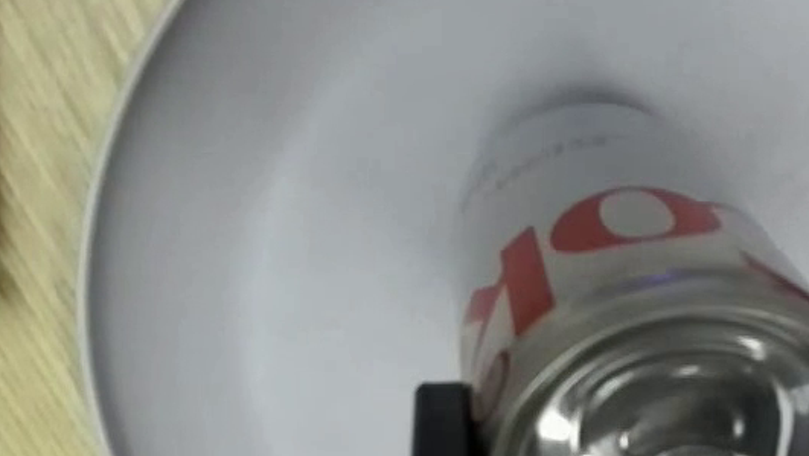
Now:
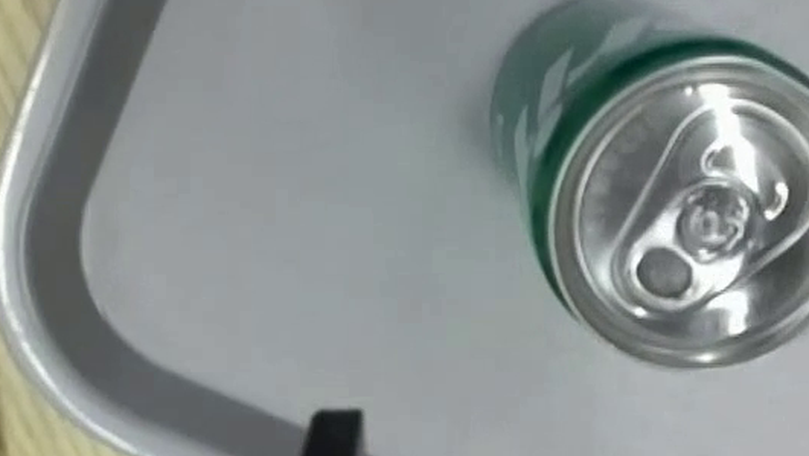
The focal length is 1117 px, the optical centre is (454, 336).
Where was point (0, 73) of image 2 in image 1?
out of view
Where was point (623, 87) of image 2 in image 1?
moved
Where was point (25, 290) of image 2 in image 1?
out of view
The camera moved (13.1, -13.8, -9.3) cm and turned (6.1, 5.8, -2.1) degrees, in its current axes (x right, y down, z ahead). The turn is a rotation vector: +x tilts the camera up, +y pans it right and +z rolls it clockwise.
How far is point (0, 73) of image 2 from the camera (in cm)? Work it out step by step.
Match in image 1: out of view, so can't triangulate
Estimated depth ≈ 27.7 cm
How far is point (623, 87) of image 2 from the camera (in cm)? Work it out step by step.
Match in image 1: it moved, so can't triangulate
Estimated depth ≈ 18.1 cm
